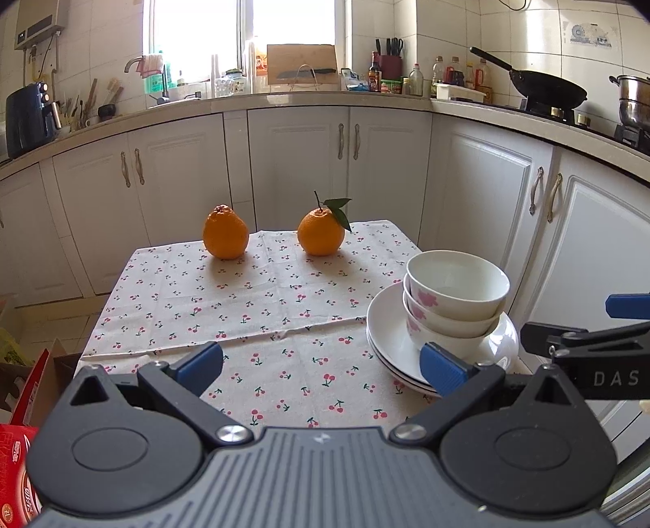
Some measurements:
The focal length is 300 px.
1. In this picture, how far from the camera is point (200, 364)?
11.8 cm.
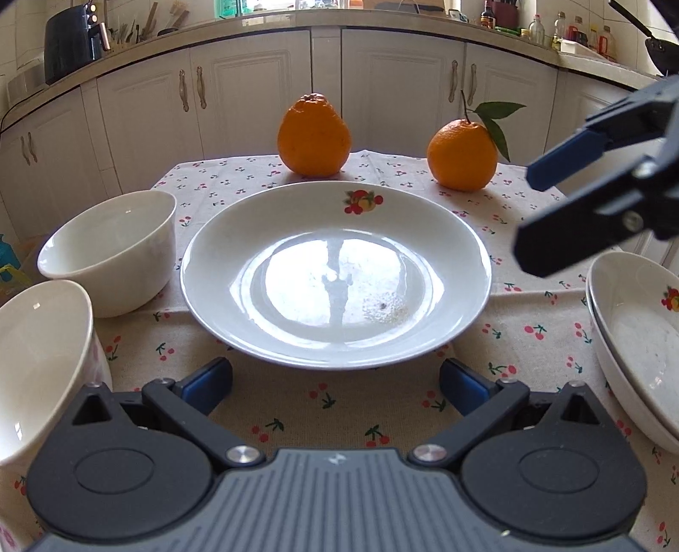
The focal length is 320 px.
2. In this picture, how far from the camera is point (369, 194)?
25.3 cm.
